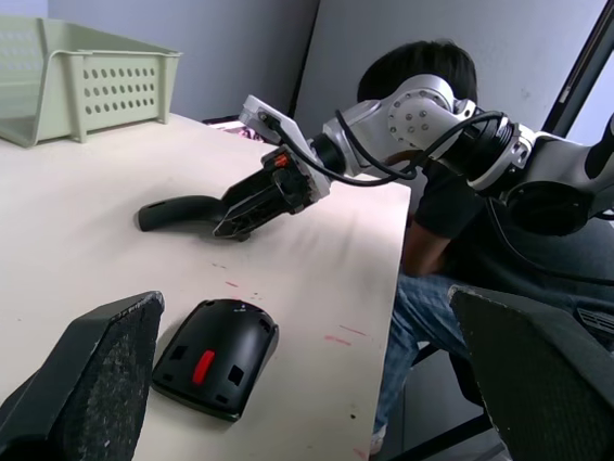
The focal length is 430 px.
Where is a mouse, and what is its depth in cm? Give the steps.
Location: (213, 362)
Endpoints: (175, 333), (259, 375)
Apparent size = √((259 − 175)² + (375 − 333)²) = 94 px
Real size ≈ 5.6 cm
Distance = focal length × real size / apparent size = 430 × 5.6 / 94 = 25.6 cm
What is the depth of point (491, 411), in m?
0.084
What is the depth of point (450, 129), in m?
0.359
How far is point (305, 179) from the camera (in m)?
0.393
